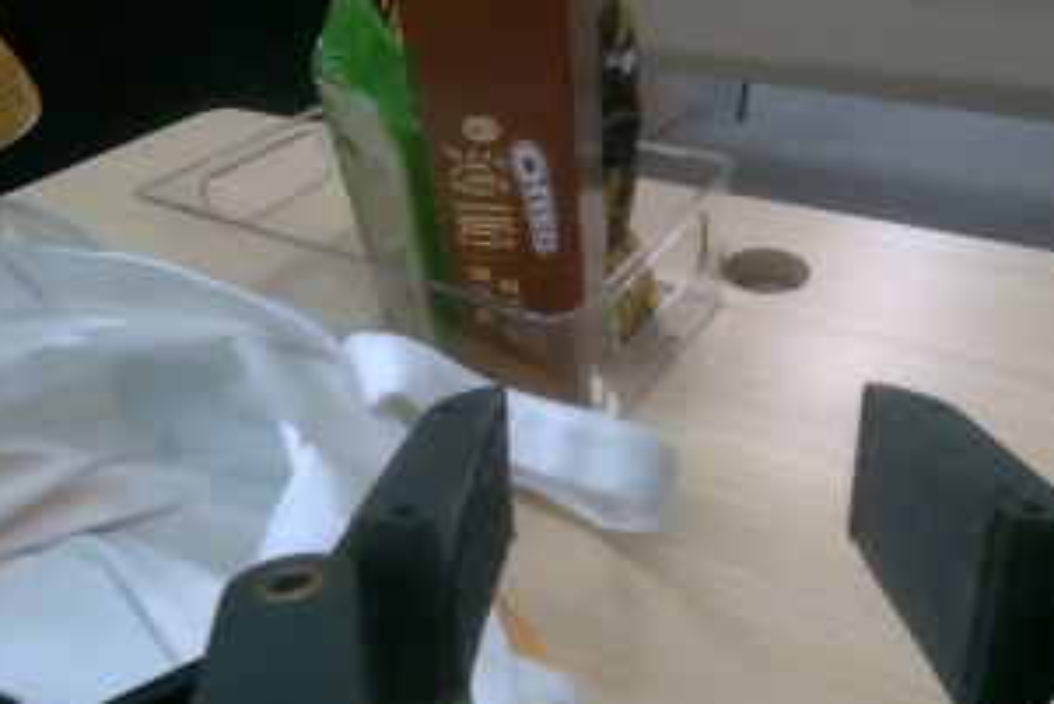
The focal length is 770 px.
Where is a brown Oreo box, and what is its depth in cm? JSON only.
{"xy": [498, 26], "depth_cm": 22.8}
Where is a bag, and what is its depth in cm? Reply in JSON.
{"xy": [138, 436], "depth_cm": 30.3}
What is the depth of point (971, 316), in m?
0.39
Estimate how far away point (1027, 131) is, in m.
2.06
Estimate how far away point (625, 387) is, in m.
0.33
